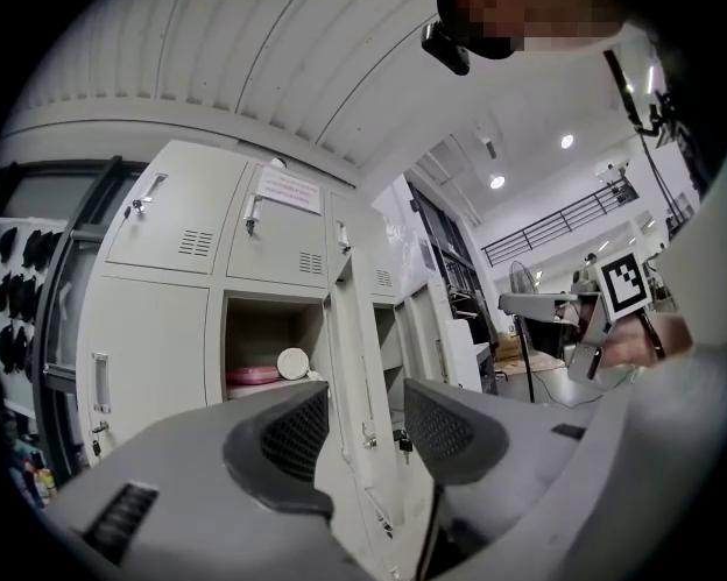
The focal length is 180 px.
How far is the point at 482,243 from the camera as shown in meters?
5.476

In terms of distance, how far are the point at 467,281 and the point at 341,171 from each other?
12.390 feet

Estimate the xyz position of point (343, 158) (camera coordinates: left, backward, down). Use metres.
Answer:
(0.203, -1.492, -1.299)

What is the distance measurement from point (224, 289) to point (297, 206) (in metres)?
0.345

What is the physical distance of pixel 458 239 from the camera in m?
4.901

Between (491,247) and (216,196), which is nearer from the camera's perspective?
(216,196)

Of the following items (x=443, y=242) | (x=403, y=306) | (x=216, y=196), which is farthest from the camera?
(x=443, y=242)

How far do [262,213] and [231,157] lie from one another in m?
0.261

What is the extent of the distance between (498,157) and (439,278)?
4.742 m

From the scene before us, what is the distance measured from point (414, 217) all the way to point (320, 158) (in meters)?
1.502

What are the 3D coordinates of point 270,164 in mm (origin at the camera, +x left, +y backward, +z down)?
(328, -504, -446)

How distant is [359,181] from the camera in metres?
1.582

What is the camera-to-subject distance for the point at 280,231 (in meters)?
0.455

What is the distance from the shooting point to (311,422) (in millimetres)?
90

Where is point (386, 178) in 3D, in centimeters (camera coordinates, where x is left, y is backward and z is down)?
(-21.3, -149.6, -106.2)

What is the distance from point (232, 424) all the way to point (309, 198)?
2.144 ft

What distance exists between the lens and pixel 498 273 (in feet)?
16.551

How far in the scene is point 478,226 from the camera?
5.649m

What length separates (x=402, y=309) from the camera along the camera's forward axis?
0.620 meters

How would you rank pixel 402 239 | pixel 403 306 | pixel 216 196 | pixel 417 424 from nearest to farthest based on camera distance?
pixel 417 424, pixel 216 196, pixel 403 306, pixel 402 239

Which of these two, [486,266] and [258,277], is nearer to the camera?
[258,277]

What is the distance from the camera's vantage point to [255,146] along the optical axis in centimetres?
103.5

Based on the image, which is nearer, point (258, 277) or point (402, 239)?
point (258, 277)
